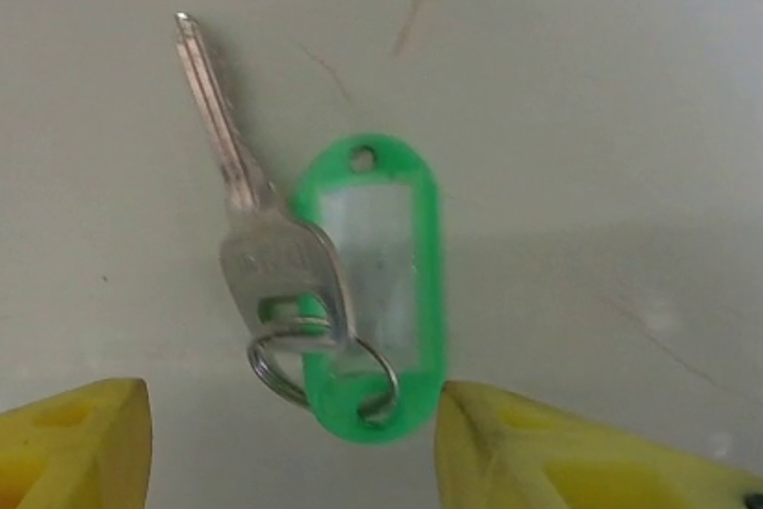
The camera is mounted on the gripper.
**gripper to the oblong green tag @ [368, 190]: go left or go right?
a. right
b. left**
a

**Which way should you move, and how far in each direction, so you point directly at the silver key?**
0.3 centimeters left / 0.8 centimeters up

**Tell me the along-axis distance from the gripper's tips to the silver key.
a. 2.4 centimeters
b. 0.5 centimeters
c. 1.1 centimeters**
a

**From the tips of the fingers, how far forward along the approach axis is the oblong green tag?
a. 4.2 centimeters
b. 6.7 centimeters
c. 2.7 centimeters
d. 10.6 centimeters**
c

